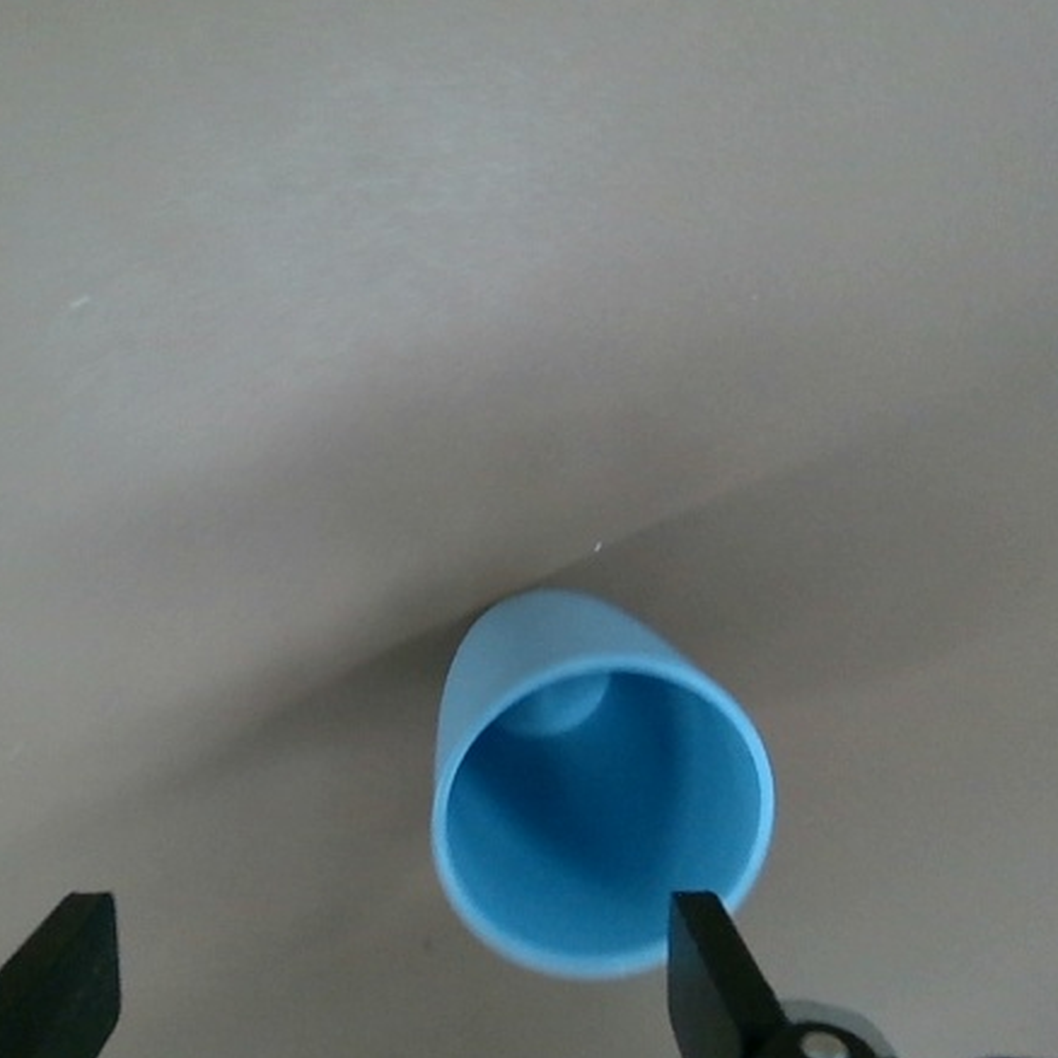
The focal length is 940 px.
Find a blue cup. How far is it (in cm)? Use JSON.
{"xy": [605, 783], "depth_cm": 29.6}
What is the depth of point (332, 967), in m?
0.34
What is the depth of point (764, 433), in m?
0.31
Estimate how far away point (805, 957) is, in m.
0.35
